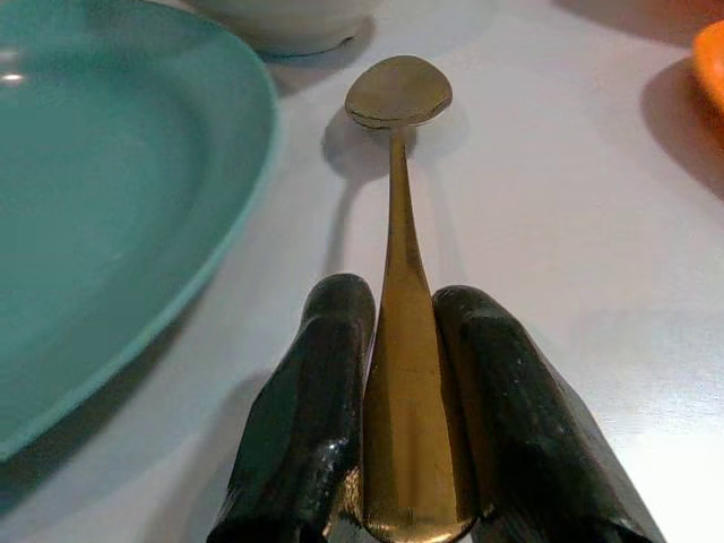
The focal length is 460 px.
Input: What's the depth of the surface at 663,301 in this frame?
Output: 5 inches
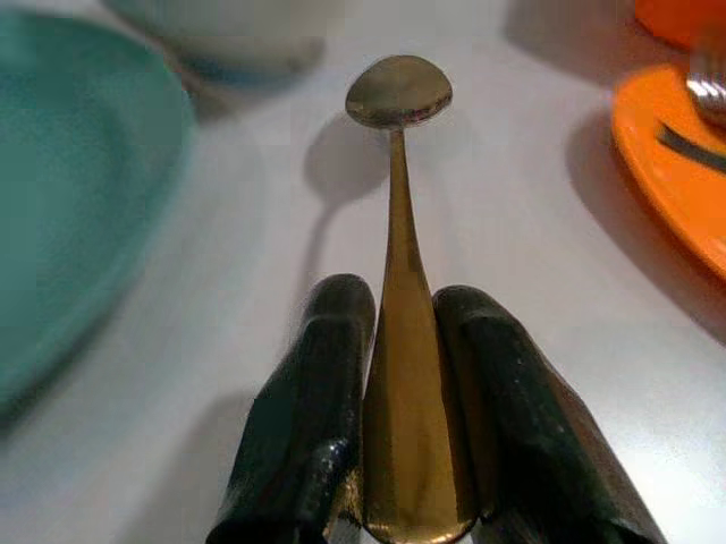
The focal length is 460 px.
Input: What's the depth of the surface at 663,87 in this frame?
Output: 8 inches
